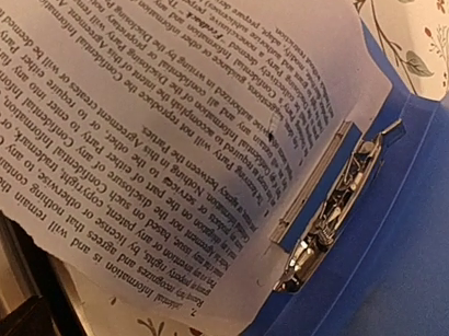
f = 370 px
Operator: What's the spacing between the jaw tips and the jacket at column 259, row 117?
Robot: This photo doesn't show any jacket.
